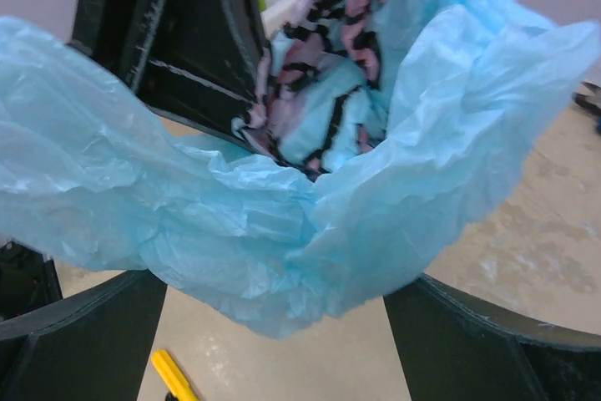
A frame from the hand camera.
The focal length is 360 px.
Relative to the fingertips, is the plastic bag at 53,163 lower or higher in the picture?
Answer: Higher
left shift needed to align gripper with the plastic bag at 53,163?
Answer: Yep
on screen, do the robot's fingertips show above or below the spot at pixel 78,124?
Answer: Below
